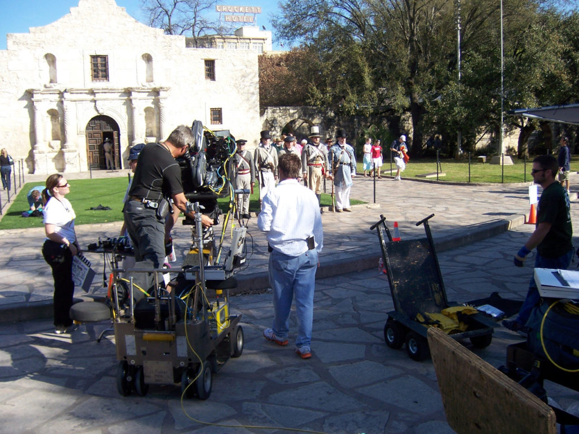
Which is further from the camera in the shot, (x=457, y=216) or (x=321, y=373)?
(x=457, y=216)

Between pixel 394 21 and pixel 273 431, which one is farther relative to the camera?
pixel 394 21

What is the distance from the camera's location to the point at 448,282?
7465 mm

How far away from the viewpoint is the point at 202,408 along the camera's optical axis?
4105 mm

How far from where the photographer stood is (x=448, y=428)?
12.4ft

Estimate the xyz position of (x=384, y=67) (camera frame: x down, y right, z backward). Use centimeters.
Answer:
(-1027, 650, -3609)

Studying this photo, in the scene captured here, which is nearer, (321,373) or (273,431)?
(273,431)

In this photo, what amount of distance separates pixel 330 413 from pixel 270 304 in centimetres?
292

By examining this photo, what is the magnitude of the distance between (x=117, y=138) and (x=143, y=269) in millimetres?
33664

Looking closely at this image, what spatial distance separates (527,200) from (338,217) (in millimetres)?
6236

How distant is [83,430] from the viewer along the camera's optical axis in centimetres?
380

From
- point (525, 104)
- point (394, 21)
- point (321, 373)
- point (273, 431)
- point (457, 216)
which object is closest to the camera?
point (273, 431)

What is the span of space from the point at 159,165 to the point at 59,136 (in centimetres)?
3359

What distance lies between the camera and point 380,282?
7625mm

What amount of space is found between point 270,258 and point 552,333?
2.63 metres

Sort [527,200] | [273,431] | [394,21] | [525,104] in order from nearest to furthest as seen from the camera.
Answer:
1. [273,431]
2. [527,200]
3. [525,104]
4. [394,21]

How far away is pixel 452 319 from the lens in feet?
16.8

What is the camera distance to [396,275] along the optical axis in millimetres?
5355

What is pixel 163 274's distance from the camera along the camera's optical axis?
18.0 feet

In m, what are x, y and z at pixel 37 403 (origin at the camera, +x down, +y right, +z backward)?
(1.51, -2.04, -4.25)

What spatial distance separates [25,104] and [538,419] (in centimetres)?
3703

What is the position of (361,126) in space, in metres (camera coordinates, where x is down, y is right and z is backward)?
(-6.97, 5.57, -40.62)

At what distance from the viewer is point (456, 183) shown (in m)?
20.0
